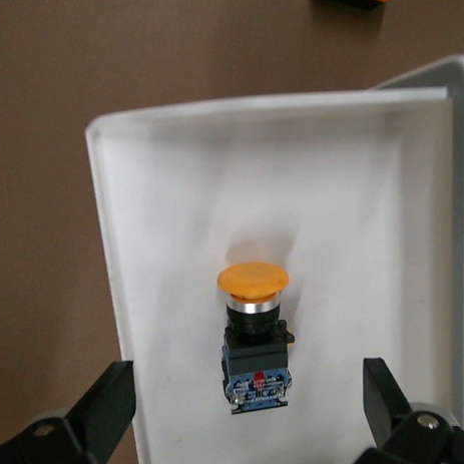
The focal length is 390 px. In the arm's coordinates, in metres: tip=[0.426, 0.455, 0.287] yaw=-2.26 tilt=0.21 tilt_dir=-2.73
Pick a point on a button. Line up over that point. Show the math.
Button: at (253, 329)
Where the gripper would land: (237, 315)
Offset right in the picture: about 0.008 m
Offset up in the picture: about -0.009 m
Picture right, in the arm's axes = (cos(yaw), sin(yaw)) = (cos(-2.26), sin(-2.26)) = (-0.636, -0.772)
Picture up, in the arm's axes = (-sin(yaw), cos(yaw)) = (0.772, -0.636)
Move = offset right * picture right + offset up * picture up = 0.008 * (-0.636, -0.772) + (-0.009) * (0.772, -0.636) = (-0.012, 0.000) m
Goal = tip + move = (0.426, 0.455) + (-0.012, 0.000) = (0.414, 0.455) m
Distance to move = sqrt((-0.012)^2 + 0.000^2) = 0.012 m
Already lined up (within 0.02 m)? 0.012 < 0.02, so yes
